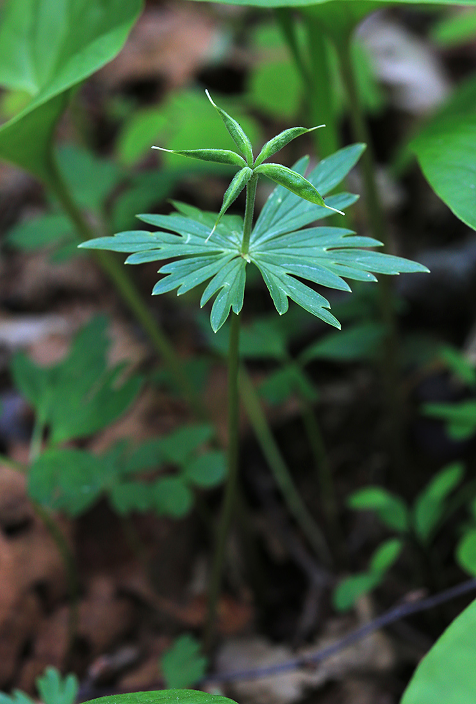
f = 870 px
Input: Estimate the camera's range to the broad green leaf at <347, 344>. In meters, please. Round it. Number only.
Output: 0.22
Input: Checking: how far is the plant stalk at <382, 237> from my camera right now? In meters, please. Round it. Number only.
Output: 0.23
